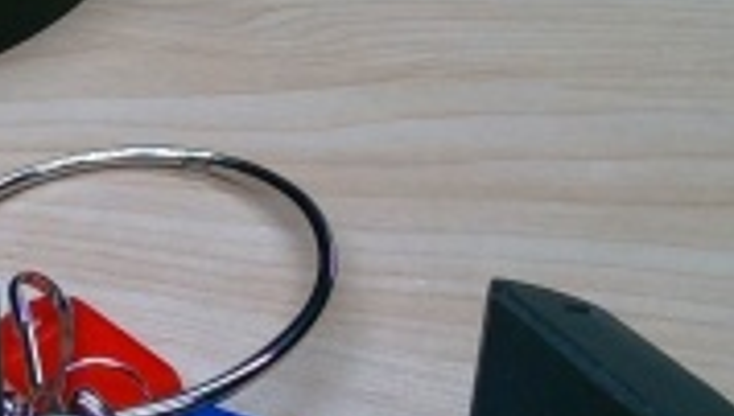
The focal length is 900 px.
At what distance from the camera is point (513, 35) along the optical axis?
0.796 ft

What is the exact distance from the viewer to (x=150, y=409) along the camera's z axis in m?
0.133

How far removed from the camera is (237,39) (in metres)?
0.241

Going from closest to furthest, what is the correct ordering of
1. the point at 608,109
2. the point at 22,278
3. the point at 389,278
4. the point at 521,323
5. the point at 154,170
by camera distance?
the point at 521,323, the point at 22,278, the point at 389,278, the point at 154,170, the point at 608,109

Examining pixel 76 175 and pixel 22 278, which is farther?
pixel 76 175

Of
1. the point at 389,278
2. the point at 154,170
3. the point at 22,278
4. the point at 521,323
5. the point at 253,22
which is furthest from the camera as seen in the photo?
the point at 253,22

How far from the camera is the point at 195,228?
18.6 cm

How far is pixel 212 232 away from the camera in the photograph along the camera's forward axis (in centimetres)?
18.5

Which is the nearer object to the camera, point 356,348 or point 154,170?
point 356,348

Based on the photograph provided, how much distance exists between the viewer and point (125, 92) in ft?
0.729

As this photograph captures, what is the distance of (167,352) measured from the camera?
0.528 feet

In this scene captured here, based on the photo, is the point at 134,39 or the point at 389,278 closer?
the point at 389,278

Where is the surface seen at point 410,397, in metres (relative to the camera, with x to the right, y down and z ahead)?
(0.007, 0.033, 0.157)

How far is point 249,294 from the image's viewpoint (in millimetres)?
173

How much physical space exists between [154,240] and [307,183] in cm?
3.6

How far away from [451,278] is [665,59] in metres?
0.091

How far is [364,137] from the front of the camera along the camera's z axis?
0.210 meters

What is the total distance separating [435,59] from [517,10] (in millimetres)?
31

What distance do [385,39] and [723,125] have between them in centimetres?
7.9

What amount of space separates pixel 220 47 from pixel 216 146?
0.041m

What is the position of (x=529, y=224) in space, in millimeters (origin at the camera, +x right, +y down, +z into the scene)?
(31, 4, 191)

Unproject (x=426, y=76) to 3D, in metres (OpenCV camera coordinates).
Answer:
(0.013, -0.031, 0.229)

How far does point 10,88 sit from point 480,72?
0.383ft
